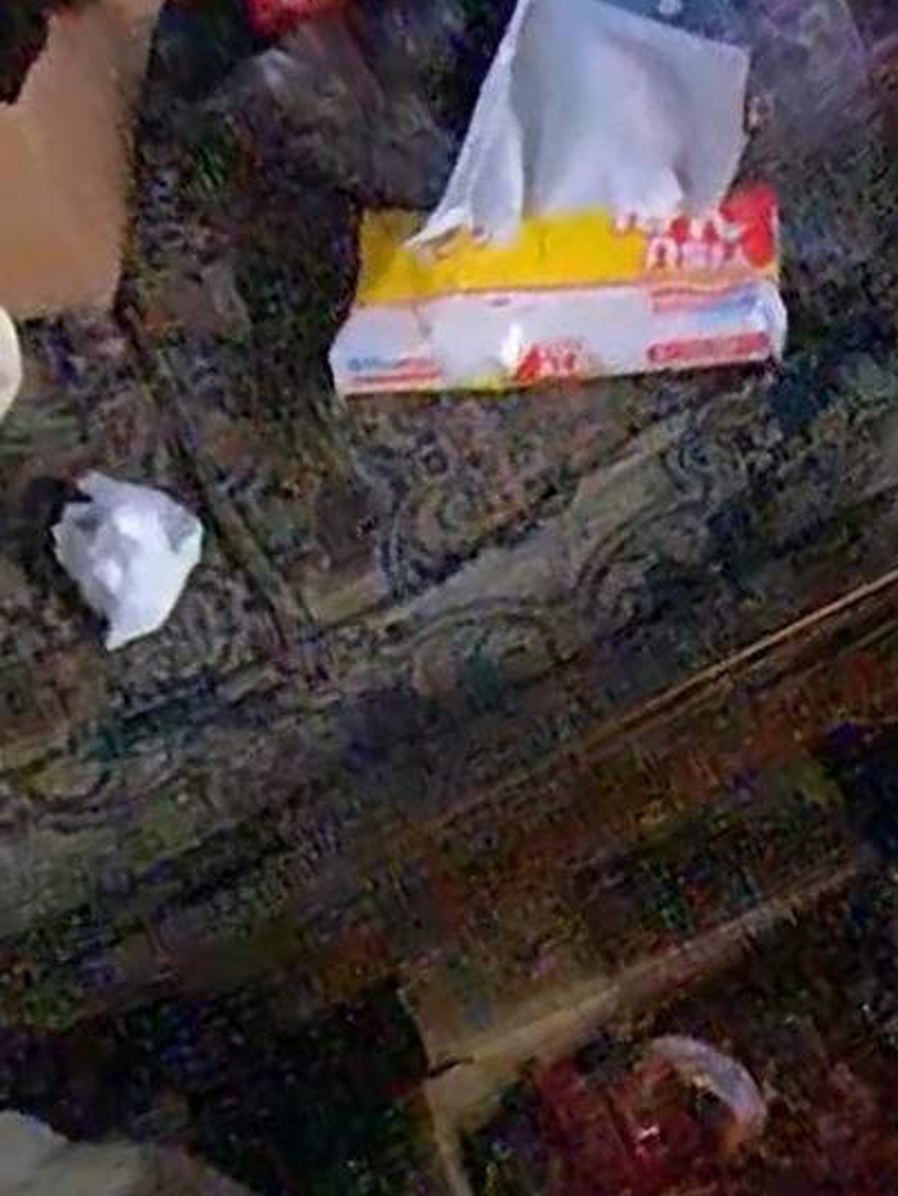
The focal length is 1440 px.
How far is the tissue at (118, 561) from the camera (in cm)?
52.9
